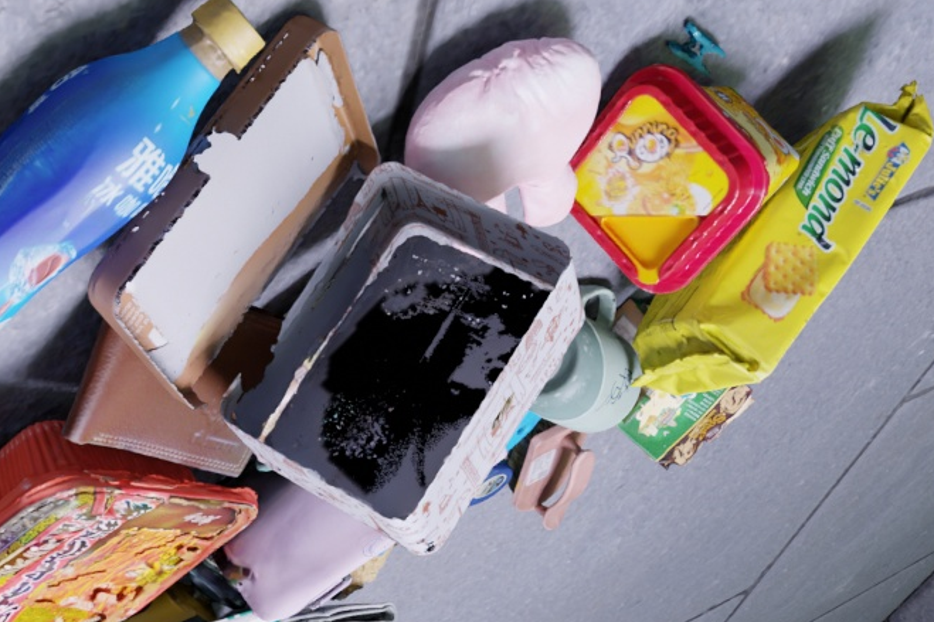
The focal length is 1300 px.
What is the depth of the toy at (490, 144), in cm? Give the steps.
Edges: (570, 39), (493, 209)
True size parallel to the image plane ~ 10.9 cm
Size in the image = sqrt((570 - 493)**2 + (209 - 39)**2) = 187 px
Depth = focal length * true size / size in the image = 1300 * 10.9 / 187 = 75.8 cm
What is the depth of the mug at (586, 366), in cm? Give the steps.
Edges: (610, 288), (556, 425)
True size parallel to the image plane ~ 11.3 cm
Size in the image = sqrt((610 - 556)**2 + (425 - 288)**2) = 147 px
Depth = focal length * true size / size in the image = 1300 * 11.3 / 147 = 99.9 cm
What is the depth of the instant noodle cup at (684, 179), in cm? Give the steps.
Edges: (739, 94), (595, 242)
True size parallel to the image plane ~ 13.4 cm
Size in the image = sqrt((739 - 595)**2 + (242 - 94)**2) = 206 px
Depth = focal length * true size / size in the image = 1300 * 13.4 / 206 = 84.6 cm
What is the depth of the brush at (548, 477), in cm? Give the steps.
Edges: (577, 431), (545, 528)
True size parallel to the image plane ~ 9.1 cm
Size in the image = sqrt((577 - 545)**2 + (528 - 431)**2) = 102 px
Depth = focal length * true size / size in the image = 1300 * 9.1 / 102 = 116.0 cm
